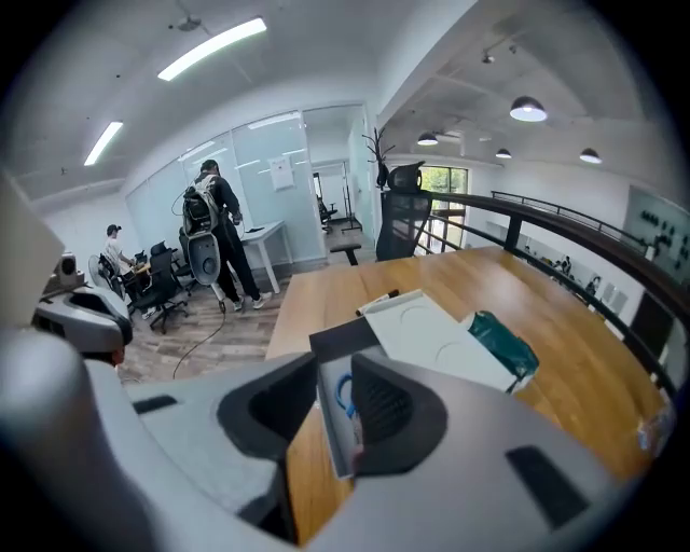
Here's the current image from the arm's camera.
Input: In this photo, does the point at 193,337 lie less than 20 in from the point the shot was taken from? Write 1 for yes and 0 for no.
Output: 0
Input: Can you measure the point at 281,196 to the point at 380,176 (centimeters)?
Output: Measured in 3D, the distance from the point at 281,196 to the point at 380,176 is 149 cm.
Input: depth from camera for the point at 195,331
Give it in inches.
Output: The camera sees the point at 195,331 at a depth of 60 in.
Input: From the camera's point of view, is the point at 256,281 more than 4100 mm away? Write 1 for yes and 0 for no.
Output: 0
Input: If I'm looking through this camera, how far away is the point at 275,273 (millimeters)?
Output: From where the picture was taken, the point at 275,273 is about 2616 mm away.
